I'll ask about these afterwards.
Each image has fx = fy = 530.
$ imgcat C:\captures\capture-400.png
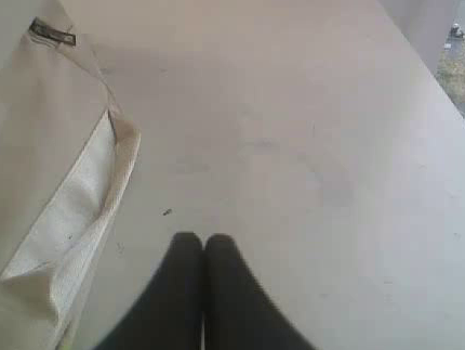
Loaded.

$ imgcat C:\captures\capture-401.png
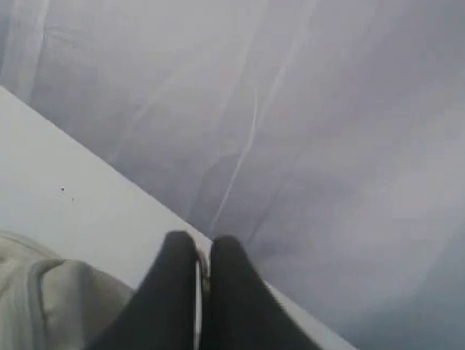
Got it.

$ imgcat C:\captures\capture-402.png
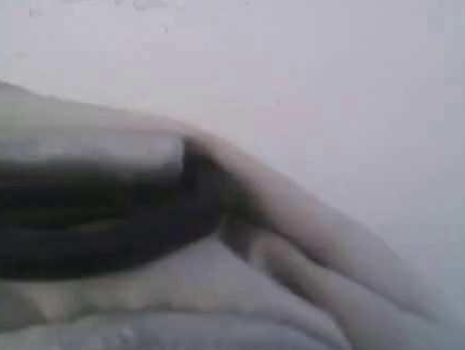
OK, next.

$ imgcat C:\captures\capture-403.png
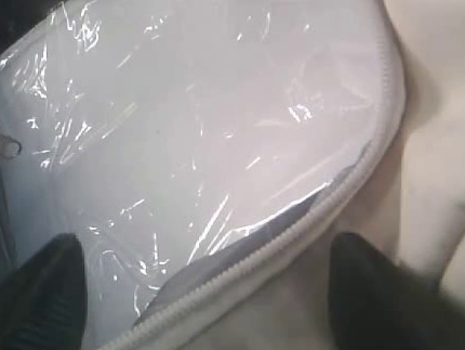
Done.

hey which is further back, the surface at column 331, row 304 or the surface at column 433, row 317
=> The surface at column 331, row 304
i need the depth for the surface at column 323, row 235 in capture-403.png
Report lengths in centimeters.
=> About 12.7 cm
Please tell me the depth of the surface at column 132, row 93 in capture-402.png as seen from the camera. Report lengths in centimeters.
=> About 29.8 cm
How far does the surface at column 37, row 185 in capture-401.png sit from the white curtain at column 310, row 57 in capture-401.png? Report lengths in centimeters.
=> About 28.9 cm
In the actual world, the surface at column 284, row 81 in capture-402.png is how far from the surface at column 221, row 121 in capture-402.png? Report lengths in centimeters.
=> About 4.1 cm
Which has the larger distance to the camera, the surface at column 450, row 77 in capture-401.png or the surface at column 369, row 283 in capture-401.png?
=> The surface at column 369, row 283 in capture-401.png
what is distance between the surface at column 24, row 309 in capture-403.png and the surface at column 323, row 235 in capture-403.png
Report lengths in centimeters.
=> About 6.9 cm
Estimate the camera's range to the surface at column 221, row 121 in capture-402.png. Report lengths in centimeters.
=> About 28.7 cm
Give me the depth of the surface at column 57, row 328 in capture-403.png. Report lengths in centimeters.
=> About 9.8 cm
